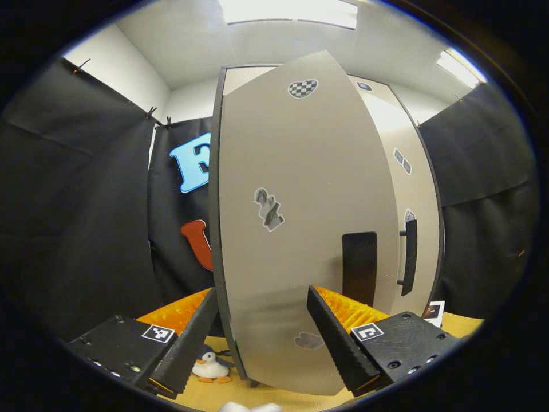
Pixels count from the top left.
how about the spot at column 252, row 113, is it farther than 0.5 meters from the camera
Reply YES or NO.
NO
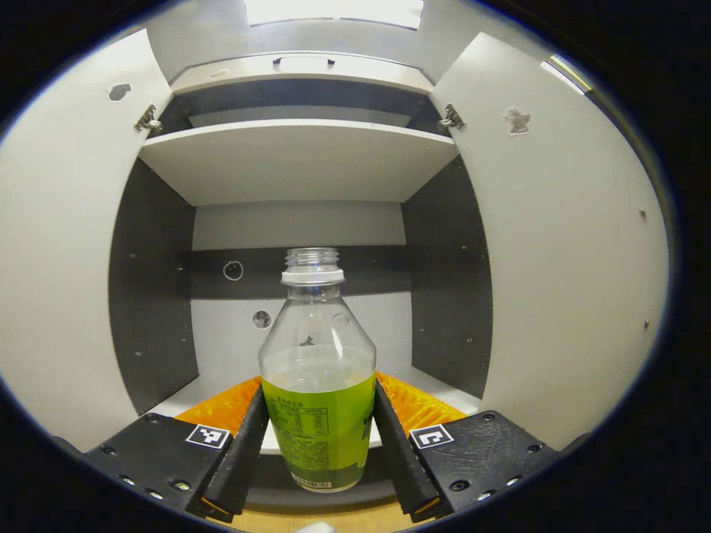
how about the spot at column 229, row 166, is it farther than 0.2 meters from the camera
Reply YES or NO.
YES
